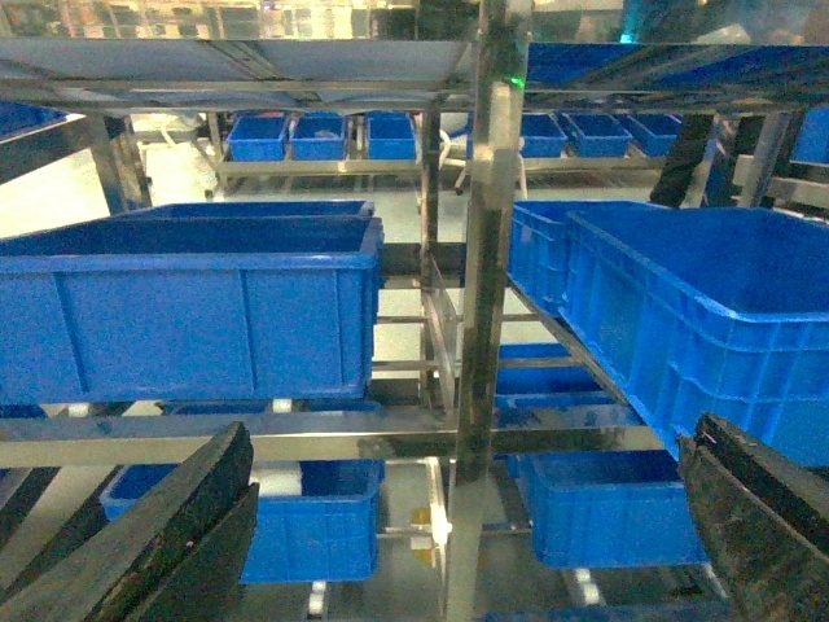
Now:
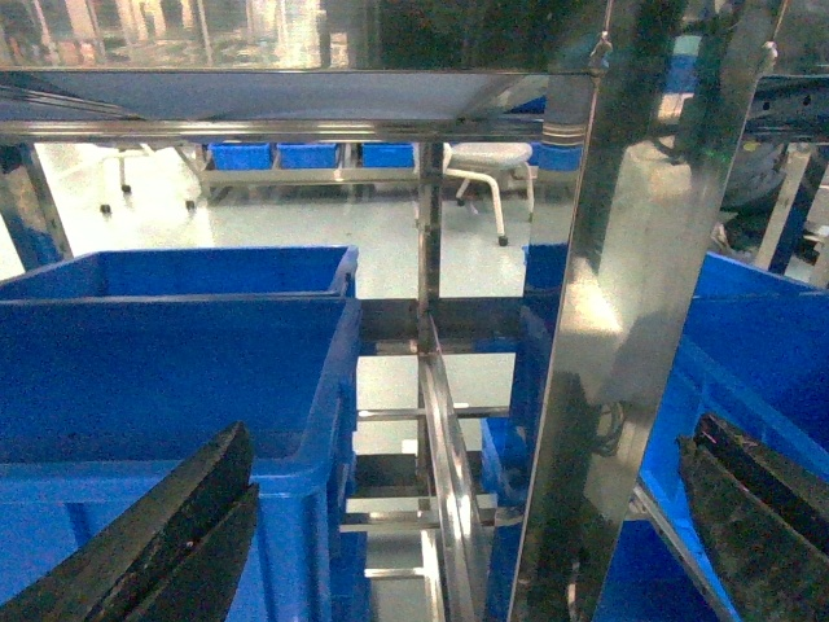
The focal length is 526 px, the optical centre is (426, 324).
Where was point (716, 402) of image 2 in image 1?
[603, 251]
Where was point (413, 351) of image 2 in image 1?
[417, 286]
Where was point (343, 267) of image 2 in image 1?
[365, 207]
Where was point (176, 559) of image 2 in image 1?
on the gripper
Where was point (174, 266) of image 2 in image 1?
[229, 214]
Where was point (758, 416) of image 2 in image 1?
[618, 248]
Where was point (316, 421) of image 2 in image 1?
[365, 244]
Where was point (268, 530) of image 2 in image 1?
[341, 296]
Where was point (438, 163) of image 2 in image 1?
[436, 132]
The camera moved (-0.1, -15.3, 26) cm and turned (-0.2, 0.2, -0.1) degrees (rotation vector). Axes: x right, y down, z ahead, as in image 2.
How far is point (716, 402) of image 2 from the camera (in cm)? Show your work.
Match in image 1: (603, 251)
Lens distortion: small
Corrected for the turn = (603, 251) rotated by (0.2, -0.2, 0.1) degrees = (601, 250)
Parallax in y = 250 − 402 = -152 px
Pixels from centre = 250 − 324 = -74 px
Depth = (focal length × move down − pixels from centre × move ahead) ÷ parallax = (526 × (-15.3) − (-74) × 26) ÷ (-152) = (-8047.8 − (-1924)) ÷ (-152) = -6123.8 ÷ (-152) = 40.3 cm
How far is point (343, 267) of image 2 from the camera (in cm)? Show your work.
Match in image 1: (365, 207)
Lens distortion: small
Corrected for the turn = (365, 207) rotated by (0.2, -0.2, 0.1) degrees = (363, 205)
Parallax in y = 205 − 267 = -62 px
Pixels from centre = 205 − 324 = -119 px
Depth = (focal length × move down − pixels from centre × move ahead) ÷ parallax = (526 × (-15.3) − (-119) × 26) ÷ (-62) = (-8047.8 − (-3094)) ÷ (-62) = -4953.8 ÷ (-62) = 79.9 cm
